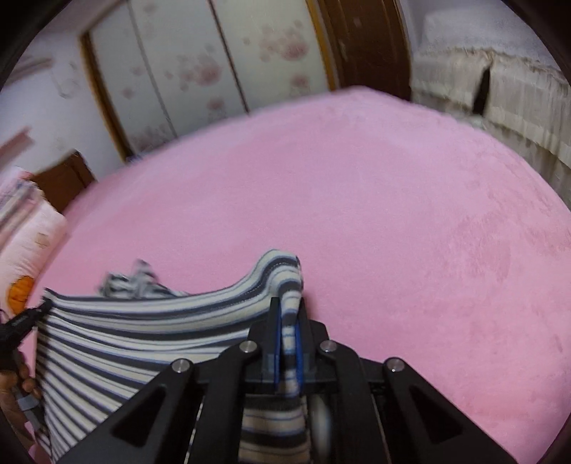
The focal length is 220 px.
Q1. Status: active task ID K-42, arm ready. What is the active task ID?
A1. The active task ID is K-42.

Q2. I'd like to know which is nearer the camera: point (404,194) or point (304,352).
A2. Closer: point (304,352)

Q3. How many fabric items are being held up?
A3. Just one.

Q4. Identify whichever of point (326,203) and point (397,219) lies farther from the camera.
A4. Looks like point (326,203).

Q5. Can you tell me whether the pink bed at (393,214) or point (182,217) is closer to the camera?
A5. The pink bed at (393,214) is nearer the lens.

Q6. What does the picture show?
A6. A black gripper holds up a striped cloth item in front of a large pink surface, with a blurry room behind.

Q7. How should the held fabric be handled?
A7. Gently, without overstretching it.

